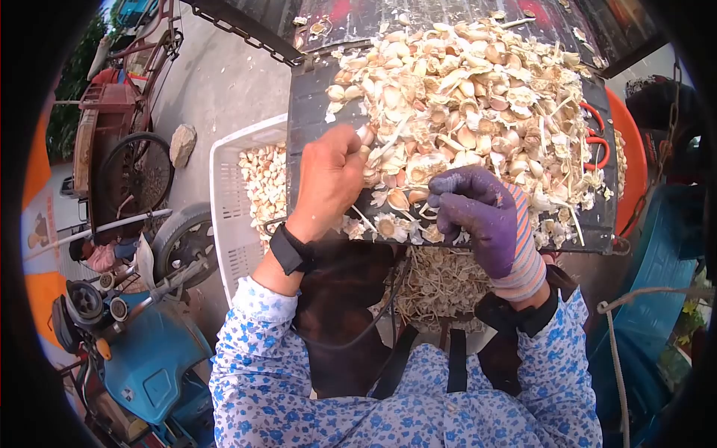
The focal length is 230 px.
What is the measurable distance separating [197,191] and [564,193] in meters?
1.398

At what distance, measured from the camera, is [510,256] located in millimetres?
162

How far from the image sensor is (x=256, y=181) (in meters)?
0.621

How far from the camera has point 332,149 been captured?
8.21 inches

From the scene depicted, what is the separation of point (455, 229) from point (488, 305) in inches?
4.29

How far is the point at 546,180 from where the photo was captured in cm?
22.2

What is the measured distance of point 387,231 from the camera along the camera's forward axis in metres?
0.298

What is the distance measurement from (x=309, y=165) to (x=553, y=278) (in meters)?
0.401

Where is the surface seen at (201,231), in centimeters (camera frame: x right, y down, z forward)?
(-68.2, 1.2, 73.0)

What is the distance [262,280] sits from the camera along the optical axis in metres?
0.215

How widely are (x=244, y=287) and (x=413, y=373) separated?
29.2 centimetres

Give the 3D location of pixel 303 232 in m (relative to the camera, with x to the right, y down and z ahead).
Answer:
(-0.068, 0.004, 0.219)

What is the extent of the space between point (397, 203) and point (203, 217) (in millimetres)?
751

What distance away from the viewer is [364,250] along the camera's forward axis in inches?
19.61

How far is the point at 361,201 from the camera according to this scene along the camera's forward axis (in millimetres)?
303

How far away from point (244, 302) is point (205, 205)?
0.658 m

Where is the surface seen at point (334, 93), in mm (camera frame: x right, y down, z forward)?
(-52, -189, 278)

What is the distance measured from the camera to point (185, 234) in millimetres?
641
